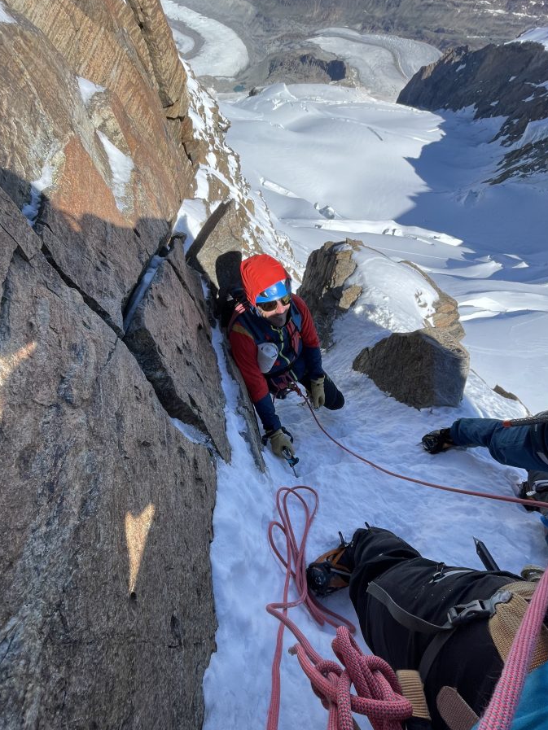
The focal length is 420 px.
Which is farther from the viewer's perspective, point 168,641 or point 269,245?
point 269,245

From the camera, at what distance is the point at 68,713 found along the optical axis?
1108 mm

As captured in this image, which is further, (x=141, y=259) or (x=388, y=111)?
(x=388, y=111)

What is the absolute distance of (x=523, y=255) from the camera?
25.5 meters

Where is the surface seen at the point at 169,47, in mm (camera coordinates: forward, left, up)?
(7884, 1932, 5840)

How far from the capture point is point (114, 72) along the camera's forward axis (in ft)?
19.0

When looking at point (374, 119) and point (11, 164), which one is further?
point (374, 119)

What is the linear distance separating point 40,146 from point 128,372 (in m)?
1.96

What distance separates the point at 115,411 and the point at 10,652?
0.90 meters

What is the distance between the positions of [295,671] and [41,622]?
1269mm

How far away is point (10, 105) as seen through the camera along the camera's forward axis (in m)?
2.75

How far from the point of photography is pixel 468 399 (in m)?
4.82

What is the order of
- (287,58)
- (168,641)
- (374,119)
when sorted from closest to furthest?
(168,641) → (374,119) → (287,58)

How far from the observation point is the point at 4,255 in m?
1.49

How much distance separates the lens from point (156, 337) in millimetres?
2637

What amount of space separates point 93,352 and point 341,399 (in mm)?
3491

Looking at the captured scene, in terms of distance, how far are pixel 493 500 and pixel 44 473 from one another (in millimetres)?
3181

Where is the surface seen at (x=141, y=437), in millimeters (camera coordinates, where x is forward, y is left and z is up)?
(1878, 607, -332)

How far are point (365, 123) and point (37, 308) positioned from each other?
56.7m

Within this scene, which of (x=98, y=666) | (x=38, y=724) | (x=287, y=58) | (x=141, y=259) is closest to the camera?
(x=38, y=724)

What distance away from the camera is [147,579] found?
5.22 feet

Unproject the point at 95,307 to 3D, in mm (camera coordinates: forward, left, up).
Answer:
(2300, 990, 318)

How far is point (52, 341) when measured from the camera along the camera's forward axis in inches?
61.5
